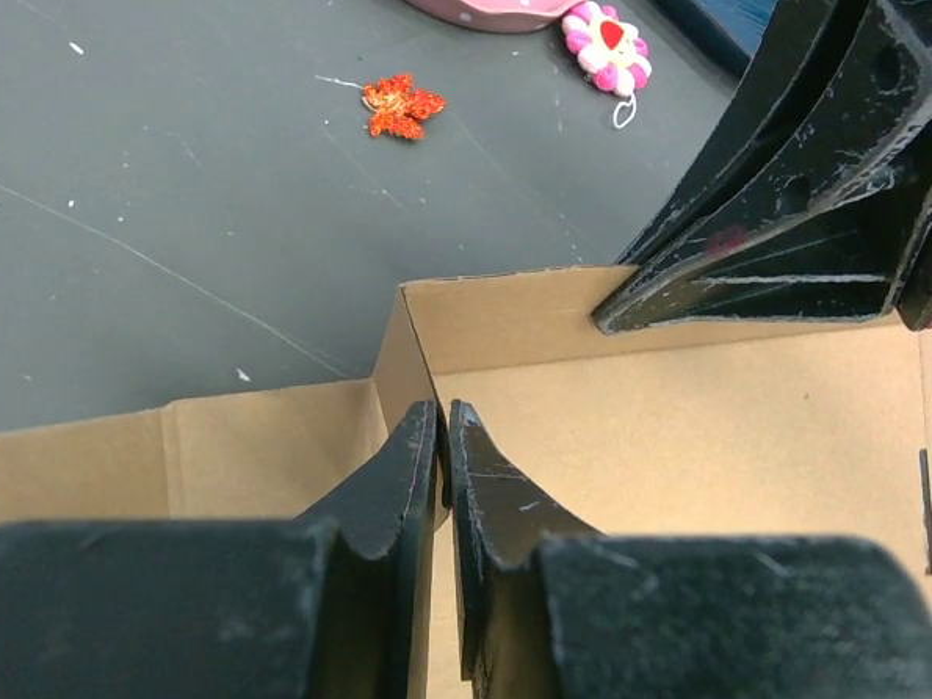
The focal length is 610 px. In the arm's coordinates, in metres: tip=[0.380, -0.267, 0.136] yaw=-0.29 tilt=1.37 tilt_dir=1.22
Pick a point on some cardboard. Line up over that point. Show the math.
Cardboard: at (666, 417)
Where the gripper would land: (360, 516)
Gap right in the image ~ 0.104 m
Gap up in the image ~ 0.030 m
Image right, in the arm's axes = (cos(yaw), sin(yaw)) = (cos(-0.29), sin(-0.29)) = (0.958, -0.286)
Image up, in the arm's axes = (-sin(yaw), cos(yaw)) = (0.286, 0.958)
Move = gap right * image right + gap up * image up = 0.104 * (0.958, -0.286) + 0.030 * (0.286, 0.958) = (0.108, -0.001) m
Goal = tip + move = (0.380, -0.267) + (0.108, -0.001) = (0.488, -0.268) m
Distance to move = sqrt(0.108**2 + (-0.001)**2) = 0.108 m
Lined up before moving (within 0.02 m)? 0.108 >= 0.02, so no
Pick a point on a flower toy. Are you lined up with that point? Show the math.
Flower toy: at (606, 44)
Where the gripper would land: (360, 516)
Gap right in the image ~ 0.138 m
Gap up in the image ~ 0.306 m
Image right, in the arm's axes = (cos(yaw), sin(yaw)) = (cos(-0.29), sin(-0.29)) = (0.958, -0.286)
Image up, in the arm's axes = (-sin(yaw), cos(yaw)) = (0.286, 0.958)
Move = gap right * image right + gap up * image up = 0.138 * (0.958, -0.286) + 0.306 * (0.286, 0.958) = (0.220, 0.254) m
Goal = tip + move = (0.380, -0.267) + (0.220, 0.254) = (0.600, -0.013) m
Distance to move = sqrt(0.220**2 + 0.254**2) = 0.336 m
Lined up (within 0.02 m)? 0.336 >= 0.02, so no
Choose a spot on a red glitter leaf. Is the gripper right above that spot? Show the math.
Red glitter leaf: at (400, 104)
Where the gripper would land: (360, 516)
Gap right in the image ~ 0.005 m
Gap up in the image ~ 0.218 m
Image right, in the arm's axes = (cos(yaw), sin(yaw)) = (cos(-0.29), sin(-0.29)) = (0.958, -0.286)
Image up, in the arm's axes = (-sin(yaw), cos(yaw)) = (0.286, 0.958)
Move = gap right * image right + gap up * image up = 0.005 * (0.958, -0.286) + 0.218 * (0.286, 0.958) = (0.067, 0.207) m
Goal = tip + move = (0.380, -0.267) + (0.067, 0.207) = (0.447, -0.060) m
Distance to move = sqrt(0.067**2 + 0.207**2) = 0.218 m
Lined up (within 0.02 m)? 0.218 >= 0.02, so no
